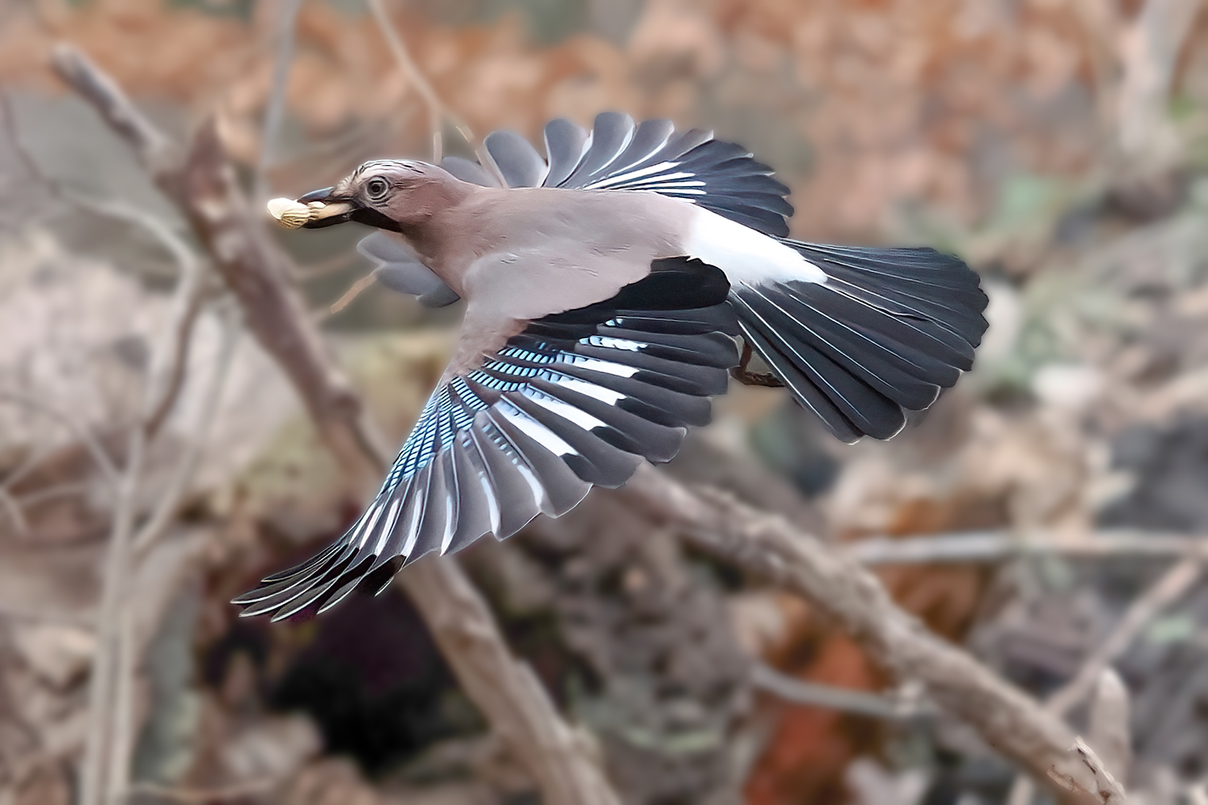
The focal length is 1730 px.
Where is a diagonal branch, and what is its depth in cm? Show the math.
Pixel: (861, 615)
Endpoints: (644, 467), (1064, 753)
Size in pixels = √((1064 - 644)² + (753 - 467)²) = 508 px
True size ≈ 34.0 cm
Distance = focal length × true size / size in pixels = 1730 × 34.0 / 508 = 115.8 cm
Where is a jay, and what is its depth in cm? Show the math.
Pixel: (609, 324)
Endpoints: (235, 602), (953, 257)
Size in pixels = √((953 - 235)² + (602 - 257)²) = 797 px
True size ≈ 36.0 cm
Distance = focal length × true size / size in pixels = 1730 × 36.0 / 797 = 78.1 cm
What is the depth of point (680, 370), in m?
0.729
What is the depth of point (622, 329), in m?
0.745
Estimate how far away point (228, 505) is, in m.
1.475
